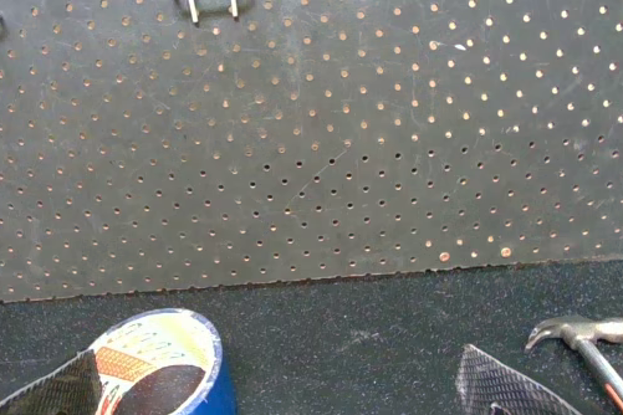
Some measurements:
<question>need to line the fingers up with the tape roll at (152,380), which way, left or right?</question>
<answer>Left</answer>
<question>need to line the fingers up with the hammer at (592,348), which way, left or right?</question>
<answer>Right</answer>
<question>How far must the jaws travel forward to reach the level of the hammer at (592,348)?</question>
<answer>4.5 inches</answer>
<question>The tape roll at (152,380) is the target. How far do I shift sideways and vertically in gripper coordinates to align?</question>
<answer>Left by 3.5 inches, then down by 6.0 inches</answer>
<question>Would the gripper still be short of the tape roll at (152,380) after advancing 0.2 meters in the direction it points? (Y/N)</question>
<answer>N</answer>
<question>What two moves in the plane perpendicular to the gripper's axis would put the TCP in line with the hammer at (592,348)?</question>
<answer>Right by 7.5 inches, then down by 4.3 inches</answer>
